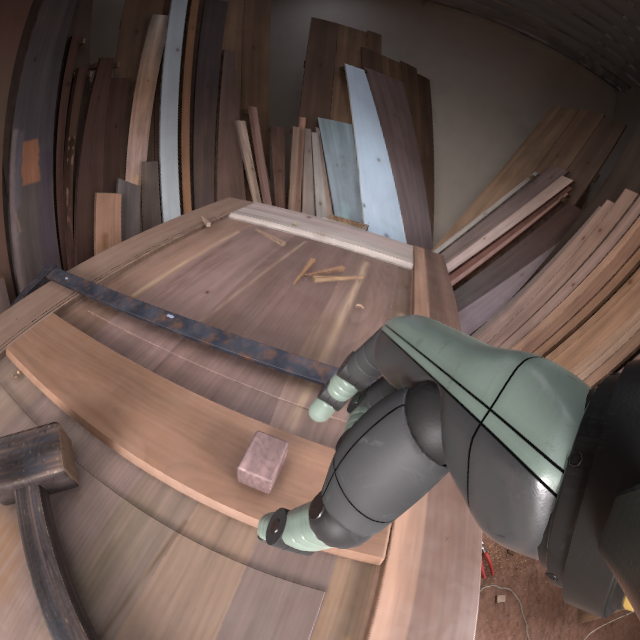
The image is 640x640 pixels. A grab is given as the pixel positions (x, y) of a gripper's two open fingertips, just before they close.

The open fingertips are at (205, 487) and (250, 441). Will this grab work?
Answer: No

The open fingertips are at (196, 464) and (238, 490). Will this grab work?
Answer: No

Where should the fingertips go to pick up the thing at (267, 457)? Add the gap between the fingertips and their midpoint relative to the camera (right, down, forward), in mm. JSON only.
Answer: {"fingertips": [[236, 456], [289, 477]], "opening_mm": 58, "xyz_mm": [-58, 149, 281]}

